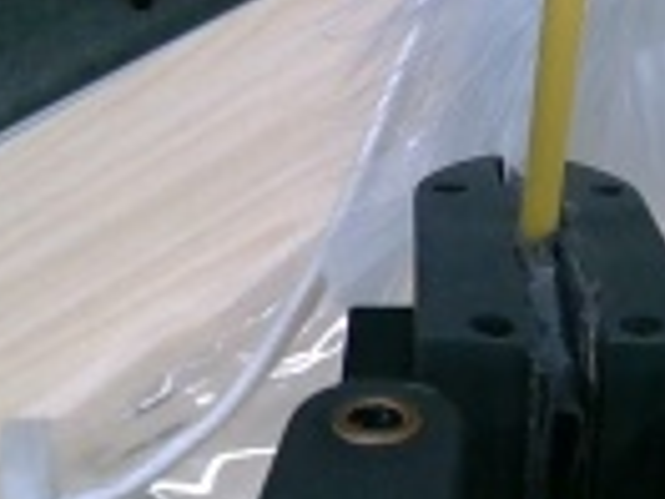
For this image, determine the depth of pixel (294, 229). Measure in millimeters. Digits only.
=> 421
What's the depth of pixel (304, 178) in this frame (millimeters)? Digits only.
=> 435
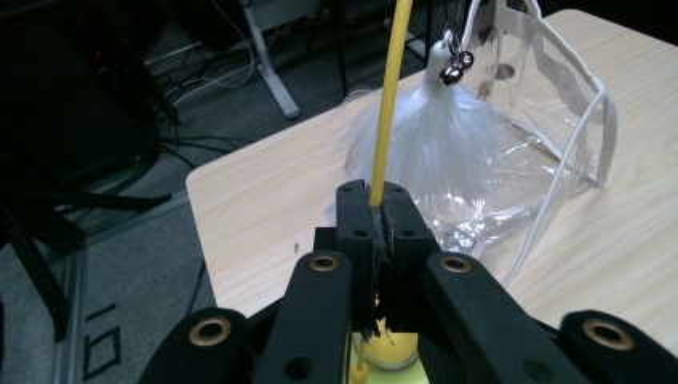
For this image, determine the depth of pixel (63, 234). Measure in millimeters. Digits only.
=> 1264
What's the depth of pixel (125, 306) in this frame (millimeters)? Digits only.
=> 1139
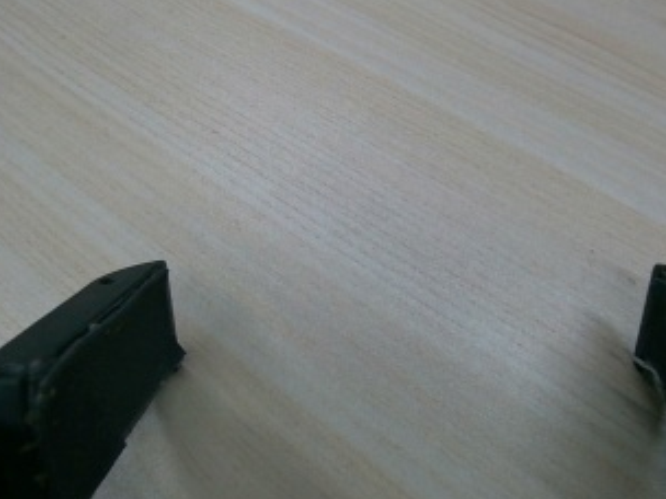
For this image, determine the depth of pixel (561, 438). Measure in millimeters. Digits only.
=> 95
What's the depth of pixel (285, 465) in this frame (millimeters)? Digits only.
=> 97
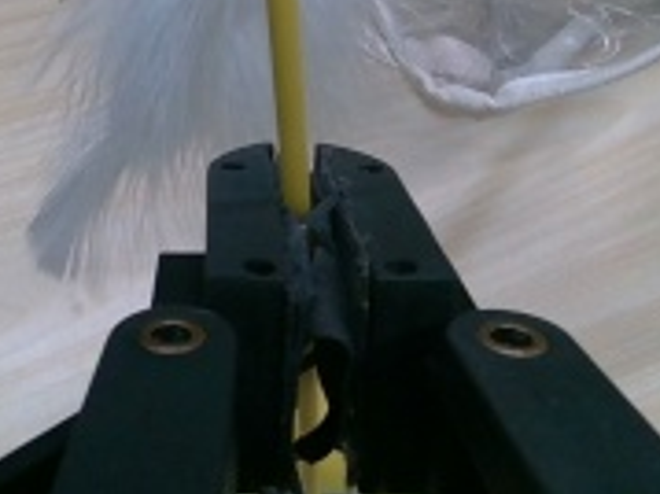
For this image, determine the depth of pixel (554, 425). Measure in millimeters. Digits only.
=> 66
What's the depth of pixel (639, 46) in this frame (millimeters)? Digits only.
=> 343
